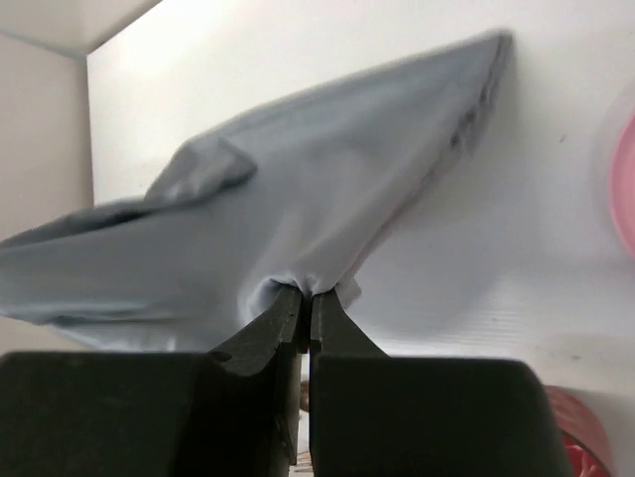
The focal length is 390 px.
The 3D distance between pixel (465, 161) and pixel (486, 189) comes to 32 millimetres.
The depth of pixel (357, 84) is 403 millimetres.
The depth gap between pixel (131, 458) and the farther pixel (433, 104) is 329 millimetres.
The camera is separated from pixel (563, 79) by 312 millimetres.
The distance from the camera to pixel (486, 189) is 343 millimetres.
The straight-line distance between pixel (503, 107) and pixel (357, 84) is 146 millimetres.
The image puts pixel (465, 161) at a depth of 353 millimetres.
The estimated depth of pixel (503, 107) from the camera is 336 millimetres.
